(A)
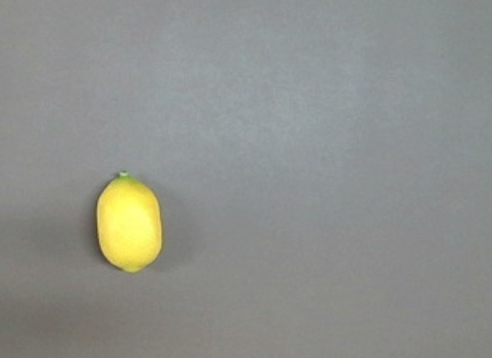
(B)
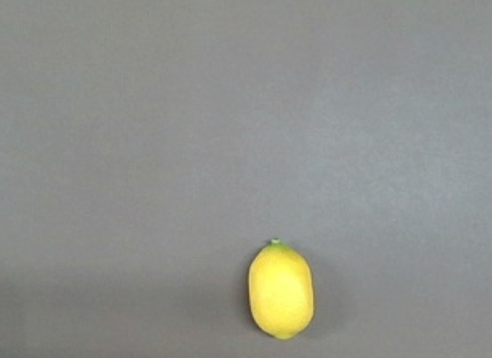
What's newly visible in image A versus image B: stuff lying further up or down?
Down.
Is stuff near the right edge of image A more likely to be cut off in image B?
Yes.
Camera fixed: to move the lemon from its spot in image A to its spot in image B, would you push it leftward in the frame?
No.
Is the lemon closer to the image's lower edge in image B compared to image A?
Yes.
